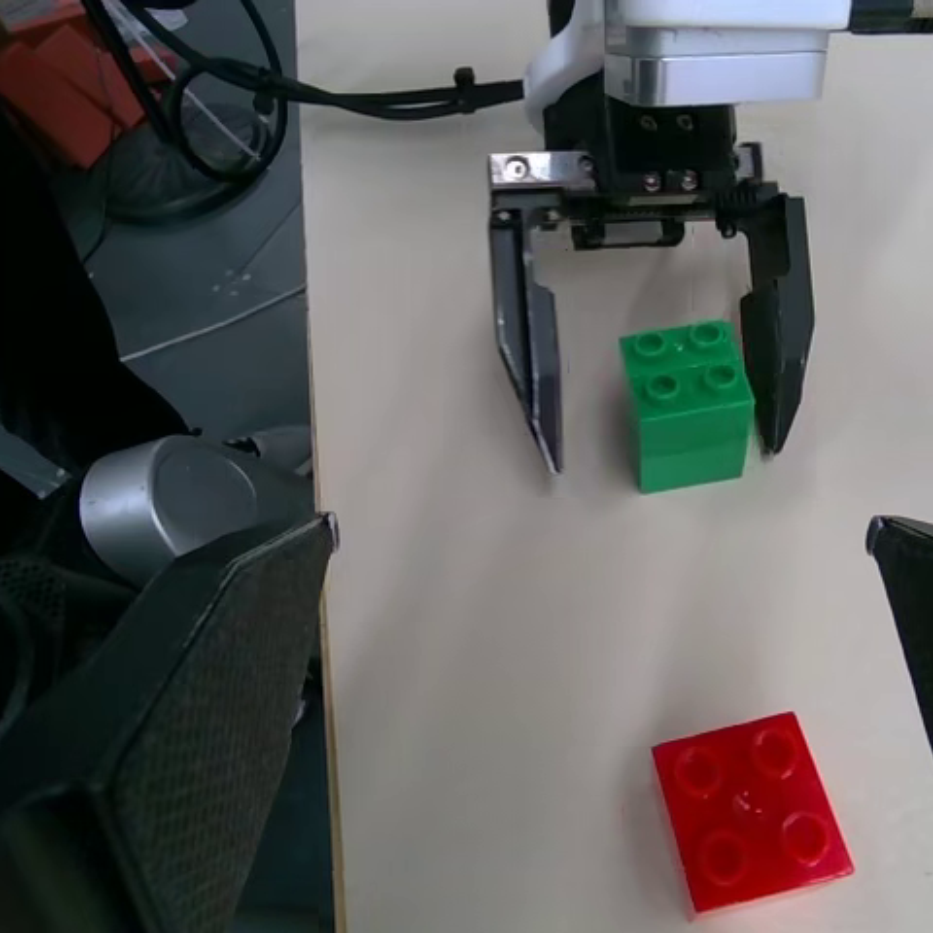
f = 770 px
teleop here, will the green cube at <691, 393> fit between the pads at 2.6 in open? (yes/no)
Yes
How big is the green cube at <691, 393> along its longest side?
About 1.8 in
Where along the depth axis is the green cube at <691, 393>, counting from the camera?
About 7.8 in
